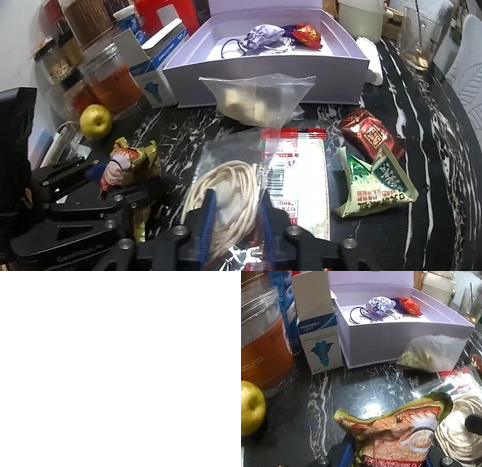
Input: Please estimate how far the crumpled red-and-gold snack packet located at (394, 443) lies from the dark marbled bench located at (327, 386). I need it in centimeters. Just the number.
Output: 11.1
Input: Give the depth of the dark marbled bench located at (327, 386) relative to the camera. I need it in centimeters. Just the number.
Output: 16.3
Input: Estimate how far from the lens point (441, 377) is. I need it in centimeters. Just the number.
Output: 17.3
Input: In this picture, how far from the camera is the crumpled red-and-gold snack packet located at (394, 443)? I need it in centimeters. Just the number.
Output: 7.0
